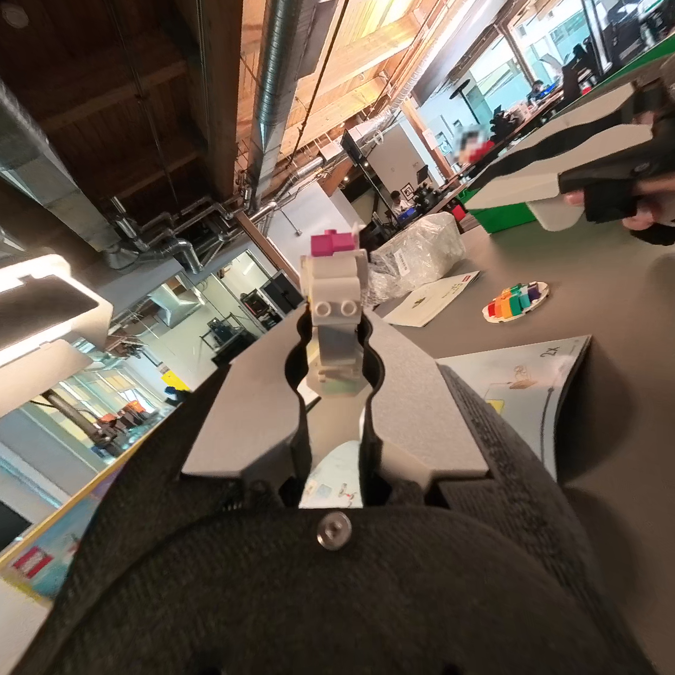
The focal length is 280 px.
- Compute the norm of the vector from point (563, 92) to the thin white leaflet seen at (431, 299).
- ~476.0 cm
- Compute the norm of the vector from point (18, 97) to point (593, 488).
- ~371.2 cm
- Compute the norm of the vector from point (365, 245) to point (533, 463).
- ~221.7 cm
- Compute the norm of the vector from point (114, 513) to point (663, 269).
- ~33.2 cm
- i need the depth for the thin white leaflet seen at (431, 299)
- ~48.7 cm
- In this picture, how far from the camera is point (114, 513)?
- ~5.6 cm
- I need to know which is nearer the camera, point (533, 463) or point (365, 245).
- Point (533, 463)
